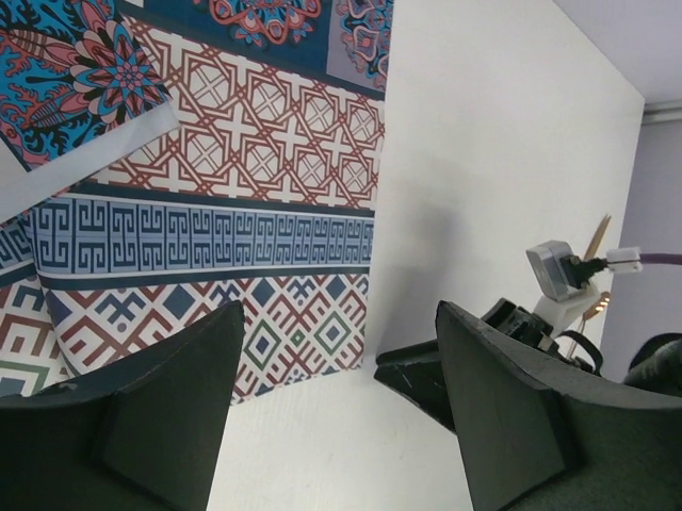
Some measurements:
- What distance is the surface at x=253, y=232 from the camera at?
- 265 mm or so.
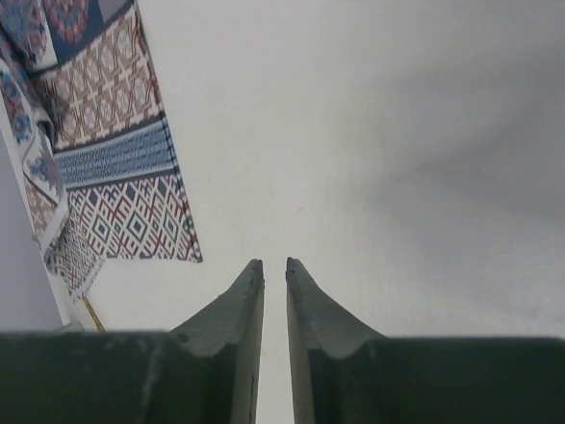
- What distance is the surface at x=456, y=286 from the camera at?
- 181 mm or so.
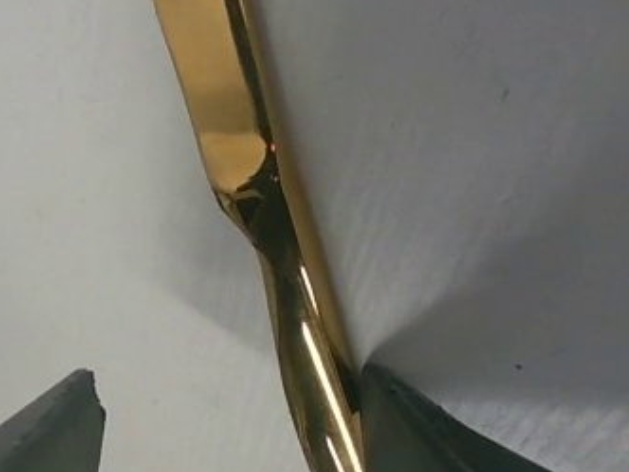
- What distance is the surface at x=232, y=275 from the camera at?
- 158 mm or so.
